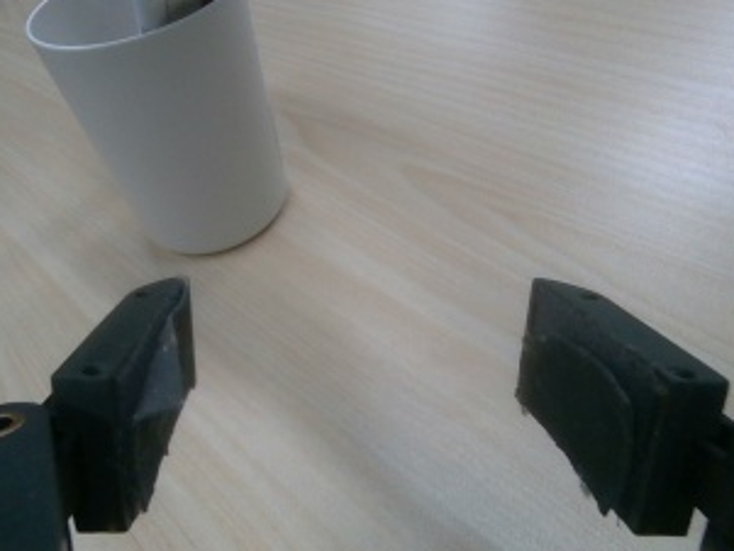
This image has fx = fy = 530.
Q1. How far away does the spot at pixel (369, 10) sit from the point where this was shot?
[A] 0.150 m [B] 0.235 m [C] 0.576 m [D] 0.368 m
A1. [D]

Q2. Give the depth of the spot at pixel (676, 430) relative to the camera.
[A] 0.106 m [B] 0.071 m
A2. [B]

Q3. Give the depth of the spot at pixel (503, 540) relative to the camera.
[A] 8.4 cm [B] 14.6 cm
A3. [B]

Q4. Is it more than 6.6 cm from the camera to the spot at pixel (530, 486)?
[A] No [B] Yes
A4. [B]

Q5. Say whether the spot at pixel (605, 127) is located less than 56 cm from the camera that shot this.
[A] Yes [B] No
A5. [A]

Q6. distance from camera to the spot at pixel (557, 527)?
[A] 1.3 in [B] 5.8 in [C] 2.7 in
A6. [B]

